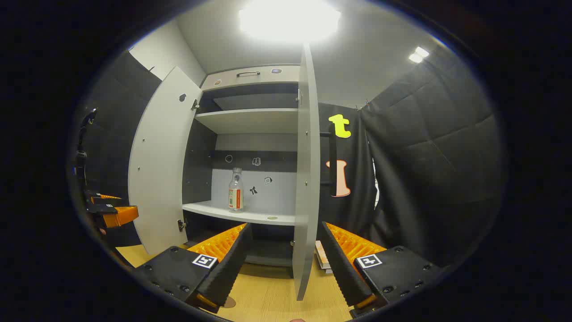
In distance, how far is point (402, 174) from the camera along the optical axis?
2.212 ft

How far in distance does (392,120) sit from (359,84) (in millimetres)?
644

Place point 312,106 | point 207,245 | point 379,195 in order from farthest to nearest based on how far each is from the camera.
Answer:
1. point 379,195
2. point 312,106
3. point 207,245

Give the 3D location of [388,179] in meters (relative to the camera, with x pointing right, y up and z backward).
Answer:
(0.709, -0.114, -0.804)

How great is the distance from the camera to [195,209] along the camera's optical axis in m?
0.446

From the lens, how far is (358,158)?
3.318 feet

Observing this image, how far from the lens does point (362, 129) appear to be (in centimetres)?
109.2

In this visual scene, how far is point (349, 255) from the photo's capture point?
7.6cm

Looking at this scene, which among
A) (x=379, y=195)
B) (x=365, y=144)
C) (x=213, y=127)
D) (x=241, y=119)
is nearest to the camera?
(x=241, y=119)

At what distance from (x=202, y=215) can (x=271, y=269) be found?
44.9 cm

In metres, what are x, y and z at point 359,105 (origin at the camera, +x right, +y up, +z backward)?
(0.761, 0.686, -1.211)

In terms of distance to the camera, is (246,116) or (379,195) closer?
(246,116)

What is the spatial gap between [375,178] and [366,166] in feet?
0.421

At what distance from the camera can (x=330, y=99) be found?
4.009ft

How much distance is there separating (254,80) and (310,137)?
1.591 feet

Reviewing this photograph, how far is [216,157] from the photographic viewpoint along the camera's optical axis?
2.369 ft

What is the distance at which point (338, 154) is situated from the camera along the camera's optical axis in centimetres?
100.8

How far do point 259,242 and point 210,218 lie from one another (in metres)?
0.310

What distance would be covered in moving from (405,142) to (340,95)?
0.893 metres

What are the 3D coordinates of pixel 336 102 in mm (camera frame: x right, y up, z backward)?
(500, 697, -1219)

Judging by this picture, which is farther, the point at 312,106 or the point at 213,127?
the point at 213,127

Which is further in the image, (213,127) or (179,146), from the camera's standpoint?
(213,127)

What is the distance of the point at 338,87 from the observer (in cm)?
117.7
